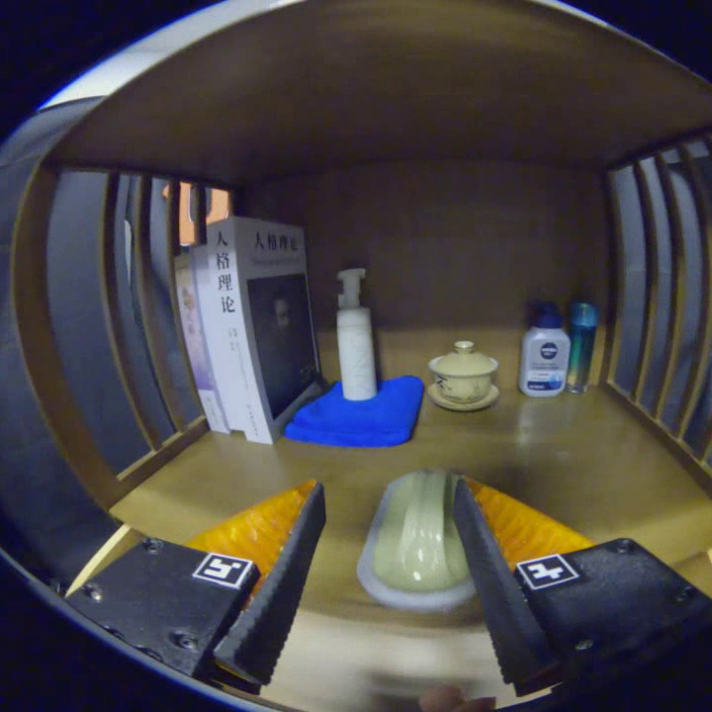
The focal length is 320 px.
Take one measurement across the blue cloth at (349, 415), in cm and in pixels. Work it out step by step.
True size ≈ 14.0 cm
Edge pixels: (292, 420), (419, 409)
Size in pixels = √((419 - 292)² + (420 - 409)²) = 127 px
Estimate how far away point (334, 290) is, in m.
0.418
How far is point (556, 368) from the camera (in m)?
0.379
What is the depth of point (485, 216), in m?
0.360
